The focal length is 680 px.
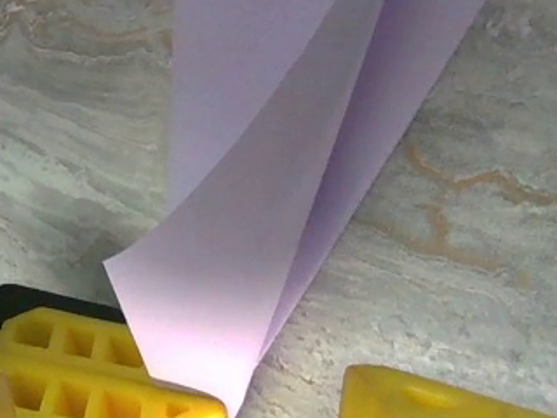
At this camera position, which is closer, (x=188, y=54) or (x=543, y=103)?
(x=543, y=103)

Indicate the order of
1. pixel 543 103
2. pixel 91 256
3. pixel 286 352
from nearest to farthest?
pixel 543 103, pixel 286 352, pixel 91 256

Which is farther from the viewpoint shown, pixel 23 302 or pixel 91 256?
pixel 91 256

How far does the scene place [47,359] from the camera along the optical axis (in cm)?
17.1

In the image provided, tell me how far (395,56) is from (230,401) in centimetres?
9.8

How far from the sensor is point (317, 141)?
0.507 ft

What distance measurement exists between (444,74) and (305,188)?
0.042 metres

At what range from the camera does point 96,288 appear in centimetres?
22.4

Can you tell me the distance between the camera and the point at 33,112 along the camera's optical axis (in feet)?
0.743

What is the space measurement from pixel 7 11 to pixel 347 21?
139mm

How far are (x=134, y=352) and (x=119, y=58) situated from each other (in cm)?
8.4

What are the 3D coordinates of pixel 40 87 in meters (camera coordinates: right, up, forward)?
(-0.081, 0.041, 0.220)

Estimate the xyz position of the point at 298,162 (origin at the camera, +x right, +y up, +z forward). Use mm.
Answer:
(4, 11, 158)

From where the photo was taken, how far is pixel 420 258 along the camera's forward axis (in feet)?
0.481

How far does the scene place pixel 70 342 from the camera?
182mm

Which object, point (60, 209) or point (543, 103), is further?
point (60, 209)

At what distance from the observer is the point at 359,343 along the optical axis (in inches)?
6.34

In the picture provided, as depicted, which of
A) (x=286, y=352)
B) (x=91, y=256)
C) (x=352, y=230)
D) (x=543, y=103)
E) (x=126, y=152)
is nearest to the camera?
(x=543, y=103)

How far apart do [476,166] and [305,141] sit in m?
0.038

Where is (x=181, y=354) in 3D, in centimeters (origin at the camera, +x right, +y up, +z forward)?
(-2.5, -3.7, 17.5)

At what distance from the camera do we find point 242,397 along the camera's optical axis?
181 millimetres

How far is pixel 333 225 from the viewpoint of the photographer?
15.8cm

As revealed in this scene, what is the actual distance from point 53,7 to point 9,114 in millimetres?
50
